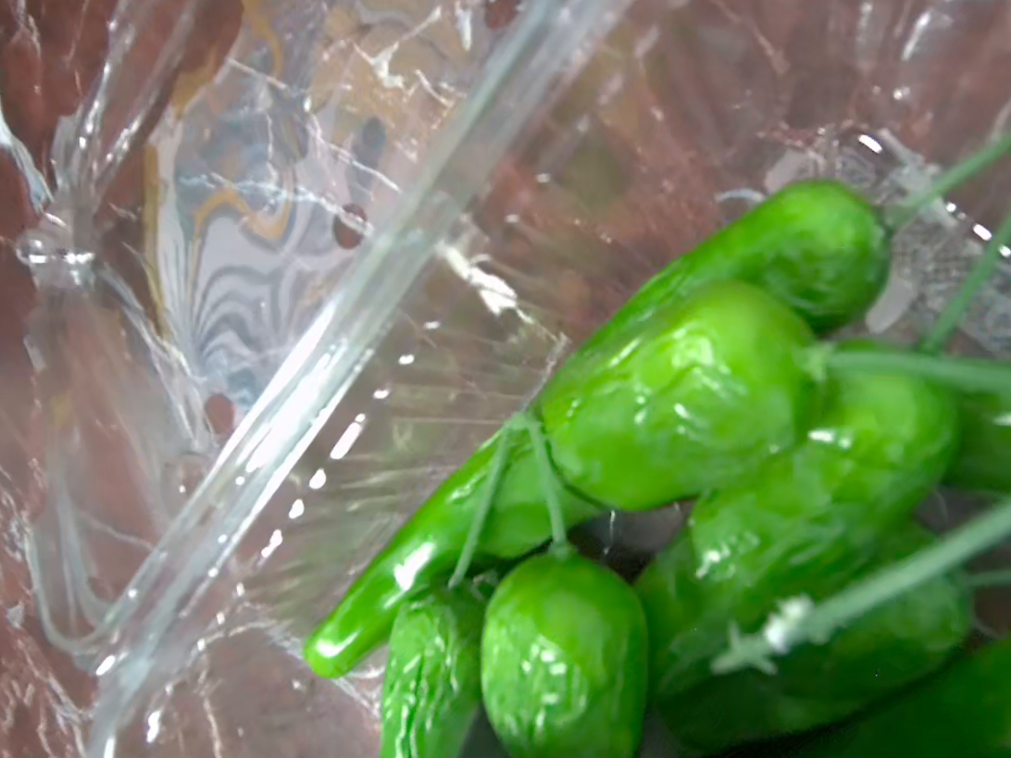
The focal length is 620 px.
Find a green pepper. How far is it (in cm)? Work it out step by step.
Position in the image: (562, 644)
Edge pixels: (504, 745), (637, 745)
Apparent span = 637 − 504 = 133 px
Physical span ≈ 1.6 cm
Distance from the camera = focal length × physical span ÷ apparent span = 620 × 1.6 ÷ 133 = 7.5 cm
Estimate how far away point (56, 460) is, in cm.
19.0
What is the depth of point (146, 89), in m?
0.18
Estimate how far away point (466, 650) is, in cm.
9.4
